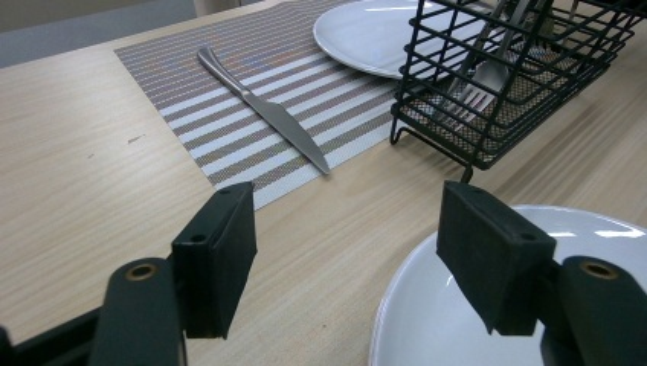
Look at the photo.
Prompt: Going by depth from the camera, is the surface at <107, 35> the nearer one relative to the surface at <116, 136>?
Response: No.

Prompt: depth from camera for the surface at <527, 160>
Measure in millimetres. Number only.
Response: 251

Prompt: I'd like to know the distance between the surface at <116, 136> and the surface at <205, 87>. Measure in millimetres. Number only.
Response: 91

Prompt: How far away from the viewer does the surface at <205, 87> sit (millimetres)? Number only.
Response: 318

